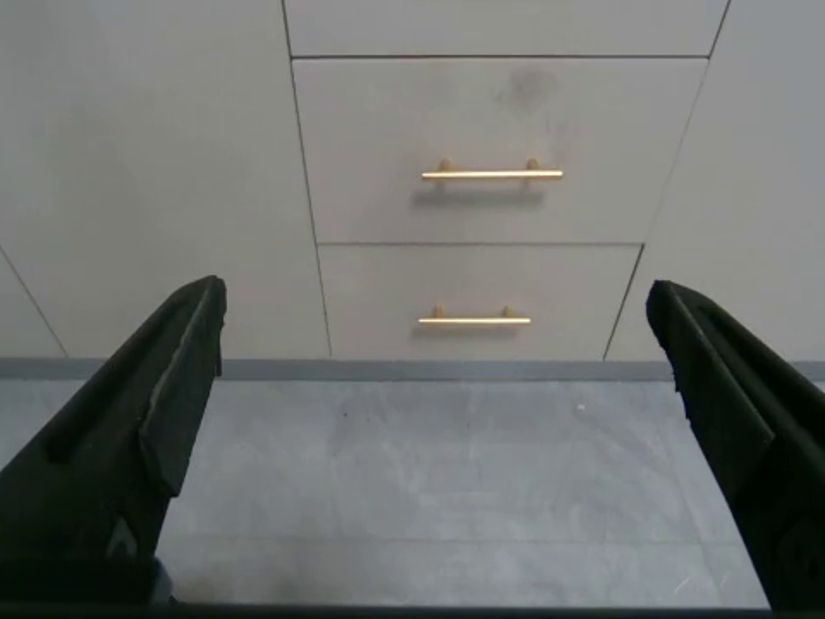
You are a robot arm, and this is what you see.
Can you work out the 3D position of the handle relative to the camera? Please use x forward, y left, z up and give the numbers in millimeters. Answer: (631, -150, 147)
